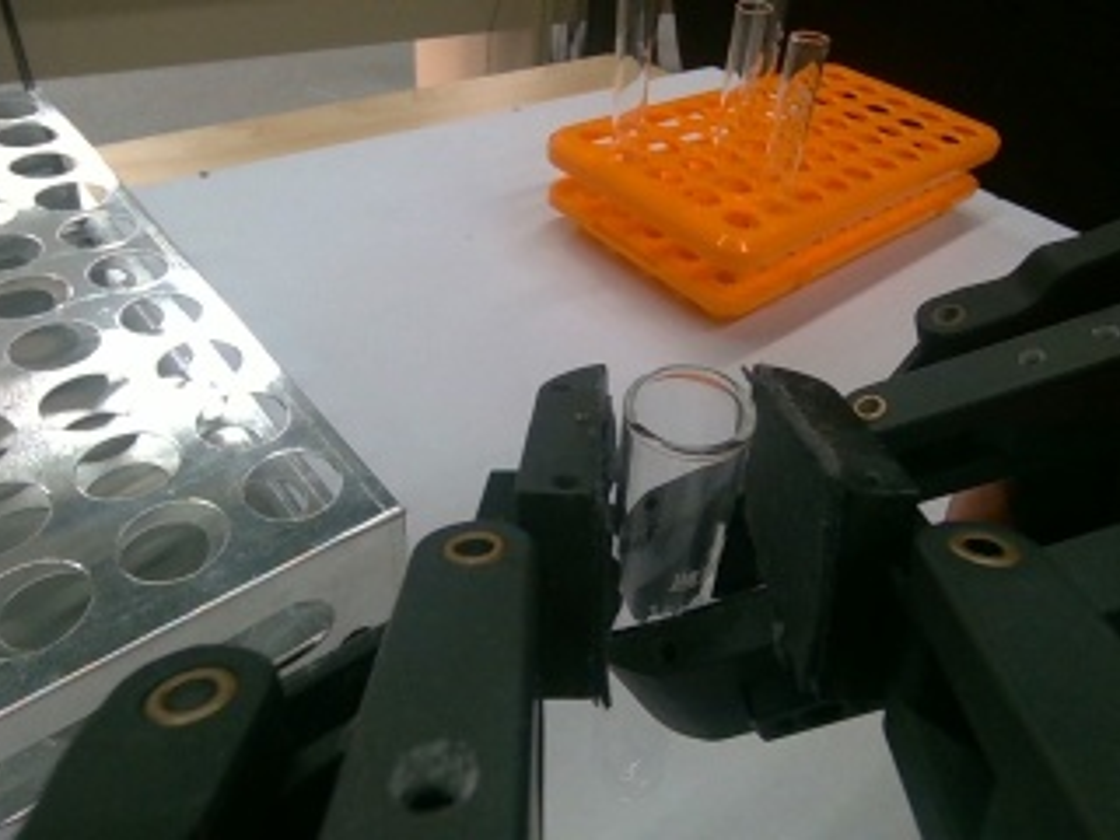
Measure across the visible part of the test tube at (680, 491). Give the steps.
Actual size ~ 1.4 cm
Opposite edges: (625, 490), (737, 493)
Size in pixels = sqrt((737 - 625)**2 + (493 - 490)**2) = 112 px
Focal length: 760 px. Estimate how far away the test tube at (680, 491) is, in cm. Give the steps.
Distance = focal length * actual size / size in pixels = 760 * 1.4 / 112 = 9.5 cm
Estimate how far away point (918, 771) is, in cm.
7.1
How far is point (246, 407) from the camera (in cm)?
16.8
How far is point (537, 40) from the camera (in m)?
1.716
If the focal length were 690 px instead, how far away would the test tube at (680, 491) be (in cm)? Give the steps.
Distance = focal length * actual size / size in pixels = 690 * 1.4 / 112 = 8.6 cm
